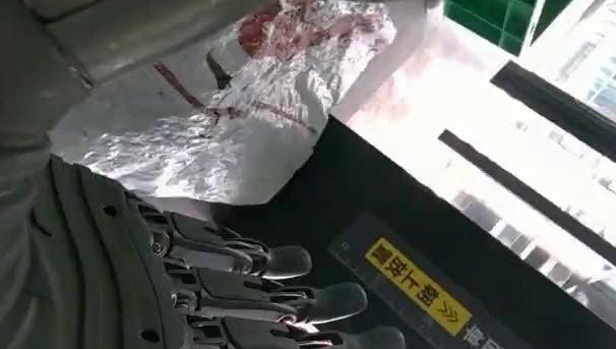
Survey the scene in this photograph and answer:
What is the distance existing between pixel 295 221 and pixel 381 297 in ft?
0.337

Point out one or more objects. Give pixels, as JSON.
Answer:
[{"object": "parcel", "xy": [225, 110]}]

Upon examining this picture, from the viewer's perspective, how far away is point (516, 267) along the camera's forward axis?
0.336 meters

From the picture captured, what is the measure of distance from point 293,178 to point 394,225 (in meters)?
0.104

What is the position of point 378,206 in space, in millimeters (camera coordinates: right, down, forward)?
(63, 28, 384)

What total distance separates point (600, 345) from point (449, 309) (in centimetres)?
11.3

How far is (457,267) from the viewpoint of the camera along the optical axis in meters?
0.347

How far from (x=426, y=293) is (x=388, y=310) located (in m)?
0.034

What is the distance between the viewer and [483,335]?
324 mm

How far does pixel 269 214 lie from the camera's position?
40.6 centimetres

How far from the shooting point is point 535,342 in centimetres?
31.3

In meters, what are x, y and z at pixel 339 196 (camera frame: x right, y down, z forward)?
(0.029, 0.021, 0.395)

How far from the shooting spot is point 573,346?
0.307 meters

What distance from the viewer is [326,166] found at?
0.410 metres

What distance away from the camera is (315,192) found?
402 millimetres
